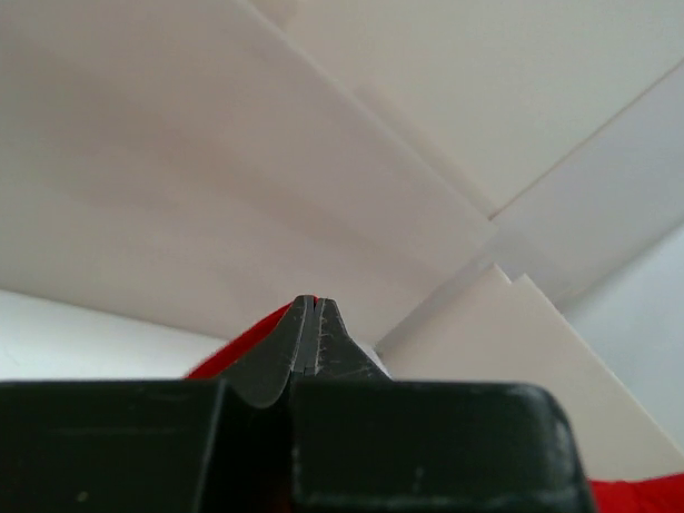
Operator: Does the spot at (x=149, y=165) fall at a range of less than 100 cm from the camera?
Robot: yes
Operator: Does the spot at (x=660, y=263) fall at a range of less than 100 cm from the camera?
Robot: no
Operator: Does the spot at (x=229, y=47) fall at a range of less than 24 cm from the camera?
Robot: no
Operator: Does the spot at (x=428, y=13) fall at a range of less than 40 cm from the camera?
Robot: no
